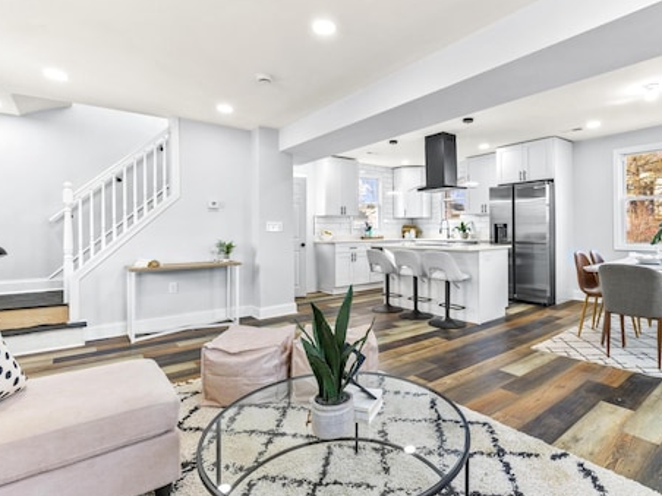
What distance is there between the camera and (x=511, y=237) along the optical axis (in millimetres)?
5712

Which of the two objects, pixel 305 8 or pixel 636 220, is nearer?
pixel 305 8

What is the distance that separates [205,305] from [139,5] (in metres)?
3.41

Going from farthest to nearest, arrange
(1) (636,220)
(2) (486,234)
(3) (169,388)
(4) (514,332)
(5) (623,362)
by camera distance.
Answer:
(2) (486,234) → (1) (636,220) → (4) (514,332) → (5) (623,362) → (3) (169,388)

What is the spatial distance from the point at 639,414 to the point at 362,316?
315cm

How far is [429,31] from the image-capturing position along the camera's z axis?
2458 millimetres

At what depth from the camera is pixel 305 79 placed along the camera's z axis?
336 centimetres

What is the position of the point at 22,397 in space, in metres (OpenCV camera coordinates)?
(-1.22, 0.59, 1.75)

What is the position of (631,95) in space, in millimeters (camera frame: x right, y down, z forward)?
(3064, -1552, 3489)

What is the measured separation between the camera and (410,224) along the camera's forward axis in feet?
27.5

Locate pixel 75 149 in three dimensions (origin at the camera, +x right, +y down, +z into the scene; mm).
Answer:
(-3044, -1208, 5037)

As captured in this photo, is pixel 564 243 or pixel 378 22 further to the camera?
pixel 564 243

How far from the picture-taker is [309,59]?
296 cm

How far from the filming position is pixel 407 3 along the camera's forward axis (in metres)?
2.18

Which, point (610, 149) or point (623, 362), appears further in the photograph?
point (610, 149)

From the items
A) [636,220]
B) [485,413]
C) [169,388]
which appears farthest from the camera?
[636,220]

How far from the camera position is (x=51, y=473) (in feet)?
5.00

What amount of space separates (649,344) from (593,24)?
10.2 feet

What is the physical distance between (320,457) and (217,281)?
12.8 feet

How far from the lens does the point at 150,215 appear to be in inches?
184

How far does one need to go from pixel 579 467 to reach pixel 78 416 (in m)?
2.13

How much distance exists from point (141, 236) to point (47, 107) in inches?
73.6

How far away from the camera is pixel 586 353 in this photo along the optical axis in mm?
3218
